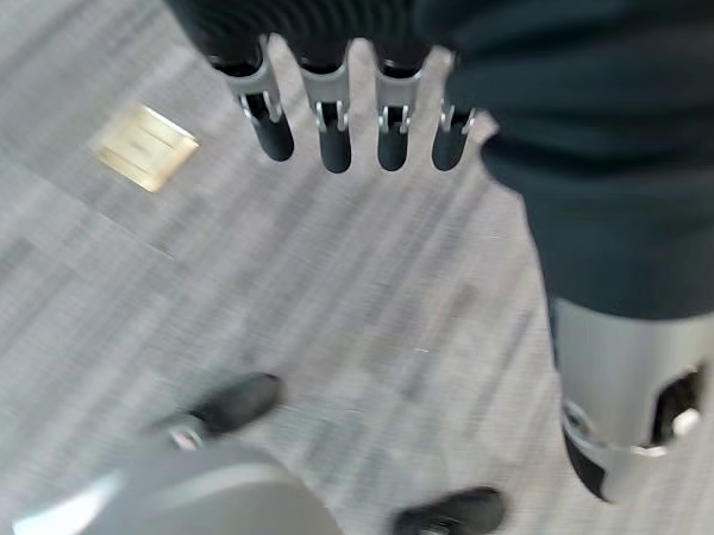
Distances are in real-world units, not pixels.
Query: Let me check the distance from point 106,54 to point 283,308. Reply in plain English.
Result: Around 0.543 m, point to point.
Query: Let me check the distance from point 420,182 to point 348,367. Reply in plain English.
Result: Around 0.352 m, point to point.
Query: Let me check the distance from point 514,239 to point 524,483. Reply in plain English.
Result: Around 0.410 m, point to point.
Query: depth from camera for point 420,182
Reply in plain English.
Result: That's 0.678 m.
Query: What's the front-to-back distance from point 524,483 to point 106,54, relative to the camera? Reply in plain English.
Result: 0.097 m.
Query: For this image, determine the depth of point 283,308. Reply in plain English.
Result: It's roughly 0.601 m from the lens.
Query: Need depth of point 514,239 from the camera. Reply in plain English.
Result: That's 0.670 m.
